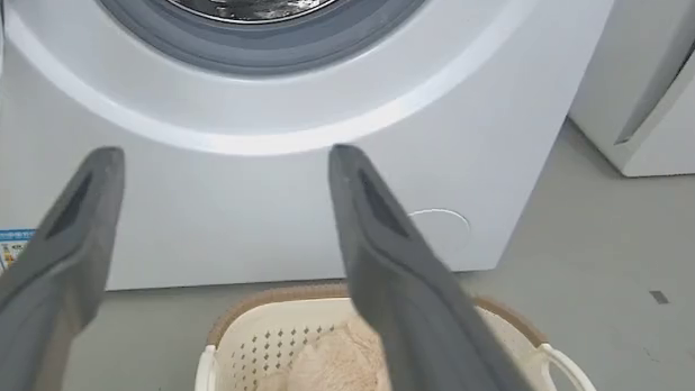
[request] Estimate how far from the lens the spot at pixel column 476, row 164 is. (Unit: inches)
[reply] Somewhere near 24 inches.
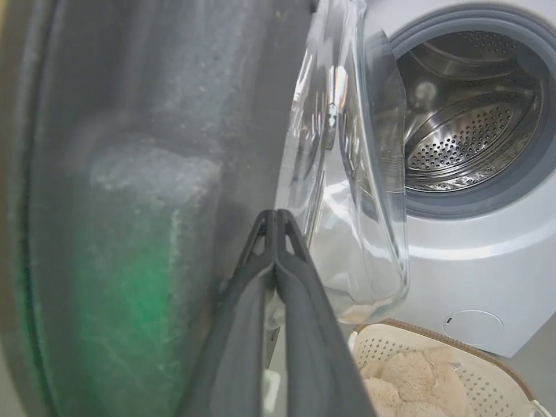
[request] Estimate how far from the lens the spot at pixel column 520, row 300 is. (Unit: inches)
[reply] Somewhere near 21 inches.
